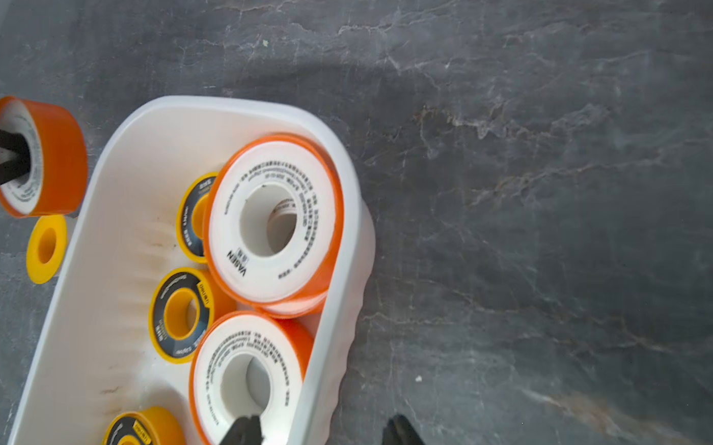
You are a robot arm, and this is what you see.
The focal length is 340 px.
The camera is separated from the spot at pixel x=667, y=271 by 14.7 cm.
Judging by eye, the orange spool located at x=246, y=383 is 17.6 cm from the camera.
The real-world distance between the orange spool located at x=246, y=383 and the white storage box located at x=106, y=278 is approximately 10.4 cm.
Measured in 3D, the distance from the spot at pixel x=709, y=72 to the spot at pixel x=455, y=198 is 10.4 cm.
The actual distance between the spot at pixel x=667, y=271 and the spot at pixel x=628, y=88 is close to 7.4 cm.
